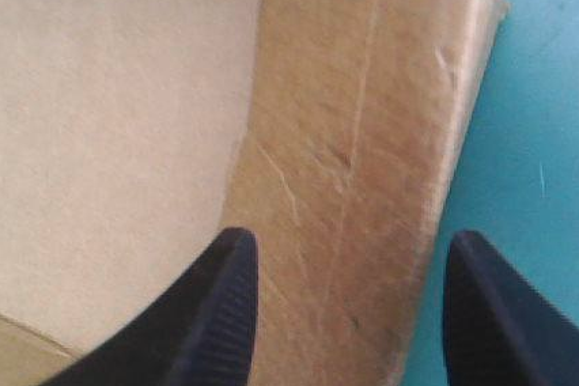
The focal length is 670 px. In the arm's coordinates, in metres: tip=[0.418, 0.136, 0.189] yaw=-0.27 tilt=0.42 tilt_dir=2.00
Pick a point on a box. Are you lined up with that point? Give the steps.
Box: at (178, 34)
Going straight down, the gripper lands at: (433, 185)
Error right in the image ≈ -0.092 m
Error up in the image ≈ 0.049 m
Image right, in the arm's axes = (cos(yaw), sin(yaw)) = (cos(-0.27), sin(-0.27)) = (0.964, -0.267)
Image up, in the arm's axes = (-sin(yaw), cos(yaw)) = (0.267, 0.964)
Move = error right × image right + error up × image up = -0.092 × (0.964, -0.267) + 0.049 × (0.267, 0.964) = (-0.076, 0.072) m
Goal = tip + move = (0.418, 0.136) + (-0.076, 0.072) = (0.342, 0.208) m
Distance to move = √((-0.076)² + 0.072²) = 0.105 m
Lined up (within 0.02 m)? 0.105 ≥ 0.02, so no
